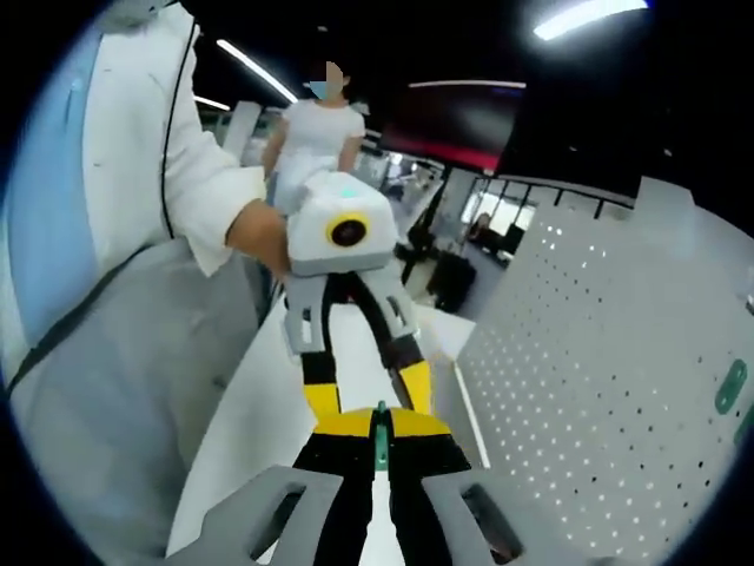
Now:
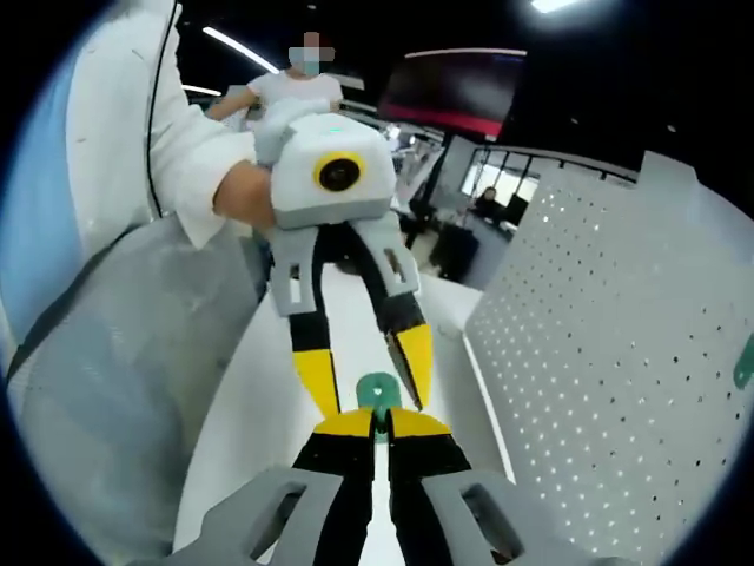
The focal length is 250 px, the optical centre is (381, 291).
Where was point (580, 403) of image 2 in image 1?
[563, 432]
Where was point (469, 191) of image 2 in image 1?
[468, 220]
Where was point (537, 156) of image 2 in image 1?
[536, 184]
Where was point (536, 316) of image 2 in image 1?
[524, 349]
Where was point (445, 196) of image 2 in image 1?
[445, 224]
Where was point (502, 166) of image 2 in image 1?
[501, 195]
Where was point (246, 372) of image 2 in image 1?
[245, 390]
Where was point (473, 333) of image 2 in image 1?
[464, 363]
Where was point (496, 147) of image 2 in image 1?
[495, 177]
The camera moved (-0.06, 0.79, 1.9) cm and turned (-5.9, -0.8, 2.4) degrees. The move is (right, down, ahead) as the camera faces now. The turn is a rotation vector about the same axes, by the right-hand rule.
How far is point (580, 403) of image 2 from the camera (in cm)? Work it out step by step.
Same point in image 1: (563, 432)
Lens distortion: too large to triangulate
Depth by eye: about 18.7 cm
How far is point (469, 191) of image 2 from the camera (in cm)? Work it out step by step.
Same point in image 1: (468, 220)
Lens distortion: too large to triangulate
Depth by eye: about 484.1 cm
